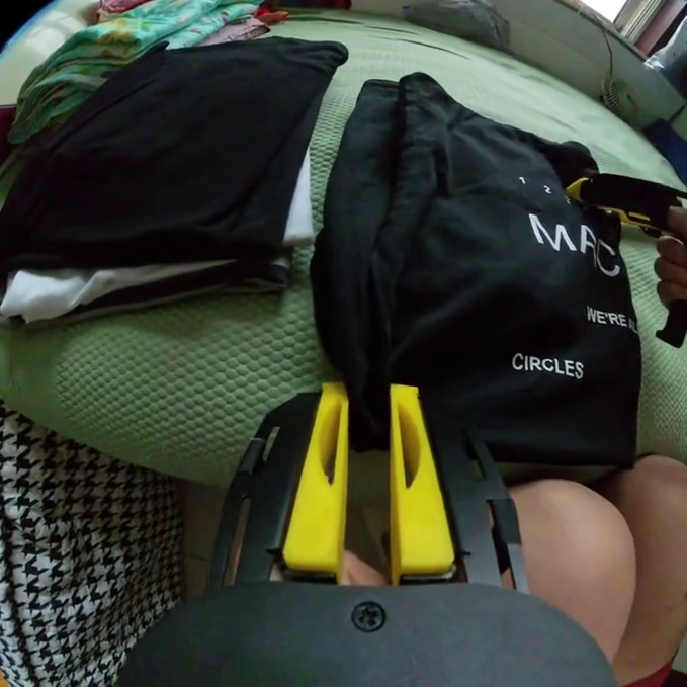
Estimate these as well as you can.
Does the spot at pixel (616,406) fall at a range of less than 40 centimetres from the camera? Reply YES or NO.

YES.

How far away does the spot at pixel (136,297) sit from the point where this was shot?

It's 23.3 centimetres away.

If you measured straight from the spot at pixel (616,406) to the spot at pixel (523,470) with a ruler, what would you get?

14.7 centimetres

